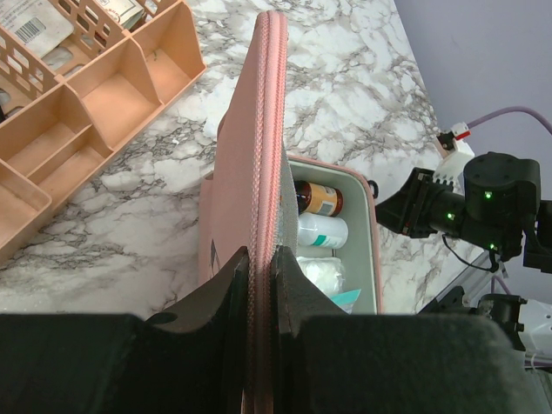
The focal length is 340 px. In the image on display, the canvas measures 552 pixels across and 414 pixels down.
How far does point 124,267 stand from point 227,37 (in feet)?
1.156

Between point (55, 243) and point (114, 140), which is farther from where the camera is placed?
point (114, 140)

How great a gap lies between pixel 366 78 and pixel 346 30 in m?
0.103

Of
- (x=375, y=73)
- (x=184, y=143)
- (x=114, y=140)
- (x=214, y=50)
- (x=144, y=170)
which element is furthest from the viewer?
(x=375, y=73)

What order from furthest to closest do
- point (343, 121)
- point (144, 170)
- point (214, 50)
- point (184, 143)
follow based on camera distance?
point (343, 121) > point (214, 50) > point (184, 143) > point (144, 170)

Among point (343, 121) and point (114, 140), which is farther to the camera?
point (343, 121)

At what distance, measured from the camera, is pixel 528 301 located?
1.742ft

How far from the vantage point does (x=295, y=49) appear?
57.6cm

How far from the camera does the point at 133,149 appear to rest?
392 mm

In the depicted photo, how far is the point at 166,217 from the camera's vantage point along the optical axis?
39.8 cm

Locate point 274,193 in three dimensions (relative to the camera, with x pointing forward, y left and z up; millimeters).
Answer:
(129, 0, 5)

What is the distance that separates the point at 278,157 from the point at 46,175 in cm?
28.8

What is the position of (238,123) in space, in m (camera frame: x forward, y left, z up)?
(0.173, 0.019, 0.042)

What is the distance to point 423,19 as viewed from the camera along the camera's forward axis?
0.796 m

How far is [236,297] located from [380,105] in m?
0.670

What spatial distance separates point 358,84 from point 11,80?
0.538m

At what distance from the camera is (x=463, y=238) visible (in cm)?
43.7

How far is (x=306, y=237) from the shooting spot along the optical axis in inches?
17.78

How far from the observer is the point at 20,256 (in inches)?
12.38

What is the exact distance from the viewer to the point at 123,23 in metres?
0.370

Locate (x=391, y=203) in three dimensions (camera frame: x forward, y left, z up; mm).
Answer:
(512, -174, 4)

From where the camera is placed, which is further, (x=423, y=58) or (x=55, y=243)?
(x=423, y=58)

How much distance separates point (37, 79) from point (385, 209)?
452mm
